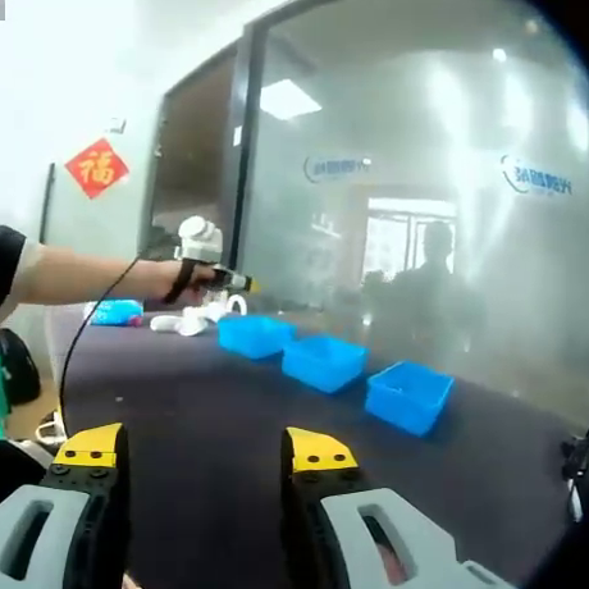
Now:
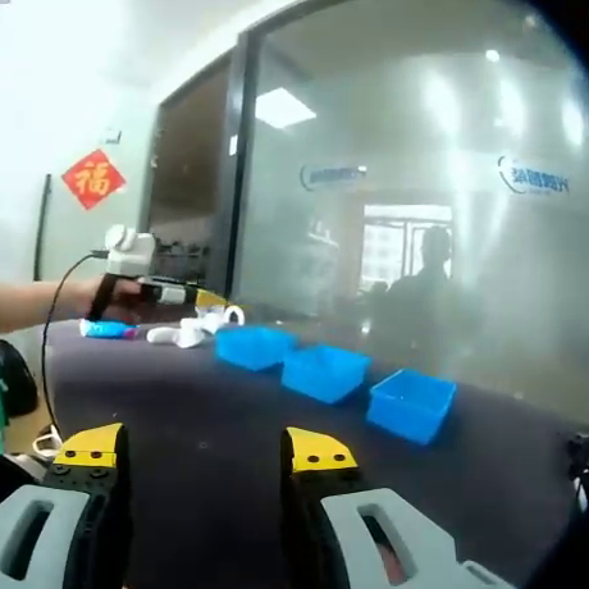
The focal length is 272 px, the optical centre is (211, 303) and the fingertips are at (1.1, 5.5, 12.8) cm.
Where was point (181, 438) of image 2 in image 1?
[182, 427]
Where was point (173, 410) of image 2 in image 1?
[175, 397]
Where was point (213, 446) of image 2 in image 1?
[213, 434]
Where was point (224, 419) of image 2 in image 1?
[225, 406]
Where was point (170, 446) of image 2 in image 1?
[172, 436]
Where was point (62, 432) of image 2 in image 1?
[65, 419]
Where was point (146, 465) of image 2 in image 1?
[147, 458]
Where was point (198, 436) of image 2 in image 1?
[198, 424]
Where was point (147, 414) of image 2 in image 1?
[150, 402]
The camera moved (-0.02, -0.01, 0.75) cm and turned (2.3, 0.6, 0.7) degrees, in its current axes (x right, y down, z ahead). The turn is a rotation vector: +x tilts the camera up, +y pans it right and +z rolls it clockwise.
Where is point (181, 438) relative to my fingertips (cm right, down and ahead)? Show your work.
In image 1: (182, 427)
Lens distortion: too large to triangulate
Depth by eye ≈ 28.4 cm
Right of the camera ≈ -3.4 cm
Down from the camera ≈ 15.6 cm
From the fingertips = (right, down, depth) − fingertips = (-3.4, 15.6, 28.4) − (1.1, 5.5, 12.8) = (-4.5, 10.1, 15.6) cm
Is that point where the fingertips would close? no
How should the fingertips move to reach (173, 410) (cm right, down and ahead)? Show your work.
In image 1: (175, 397)
Lens distortion: small
Without the rotation = (175, 397) rotated by (-2.3, -0.6, -0.7) degrees = (173, 410)
Shift in x = 173 − 173 = 0 px, too small to triangulate
Depth by eye ≈ 34.6 cm
Right of the camera ≈ -5.1 cm
Down from the camera ≈ 14.5 cm
From the fingertips = (right, down, depth) − fingertips = (-5.1, 14.5, 34.6) − (1.1, 5.5, 12.8) = (-6.2, 9.0, 21.8) cm
Is that point where the fingertips would close? no
